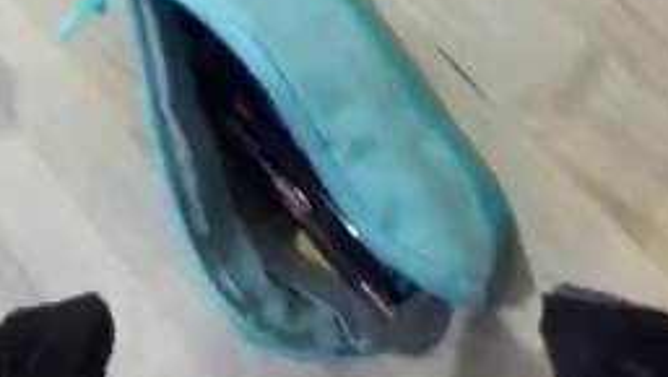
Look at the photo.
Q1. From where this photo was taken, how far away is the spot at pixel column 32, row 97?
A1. Maybe 49.7 centimeters.

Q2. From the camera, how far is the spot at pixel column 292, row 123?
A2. 34.1 centimeters, roughly.

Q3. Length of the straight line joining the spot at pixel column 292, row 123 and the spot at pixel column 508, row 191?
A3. Somewhere around 11.0 centimeters.

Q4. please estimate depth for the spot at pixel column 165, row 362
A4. Close to 45.8 centimeters.

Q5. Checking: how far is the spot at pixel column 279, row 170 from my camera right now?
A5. 39.2 centimeters or so.

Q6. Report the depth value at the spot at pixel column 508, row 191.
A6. Roughly 40.2 centimeters from the viewpoint.

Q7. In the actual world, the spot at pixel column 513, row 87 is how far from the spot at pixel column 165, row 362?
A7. That's roughly 20.9 centimeters.

